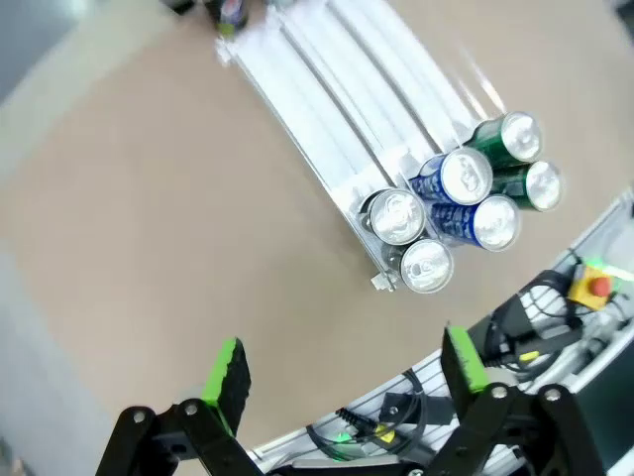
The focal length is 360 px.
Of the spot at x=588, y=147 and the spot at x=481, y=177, the spot at x=588, y=147 is lower.
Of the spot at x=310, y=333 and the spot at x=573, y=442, the spot at x=310, y=333 is lower.
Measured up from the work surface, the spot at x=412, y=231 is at 0.127 m.
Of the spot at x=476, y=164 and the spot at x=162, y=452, the spot at x=162, y=452 is higher.
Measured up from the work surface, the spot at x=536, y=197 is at 0.143 m.
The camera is 0.447 m above the work surface.
